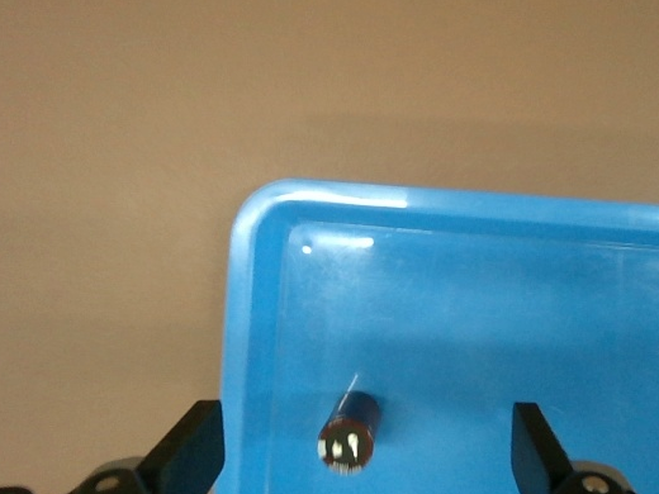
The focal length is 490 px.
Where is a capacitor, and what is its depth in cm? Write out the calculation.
Pixel: (350, 428)
Opposite edges: (327, 420), (373, 443)
Size in the image = √((373 − 327)² + (443 − 420)²) = 51 px
True size ≈ 2.6 cm
Depth = focal length × true size ÷ size in the image = 490 × 2.6 ÷ 51 = 25.0 cm
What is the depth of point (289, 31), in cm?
29.7
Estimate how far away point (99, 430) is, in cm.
30.9
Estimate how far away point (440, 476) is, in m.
0.298
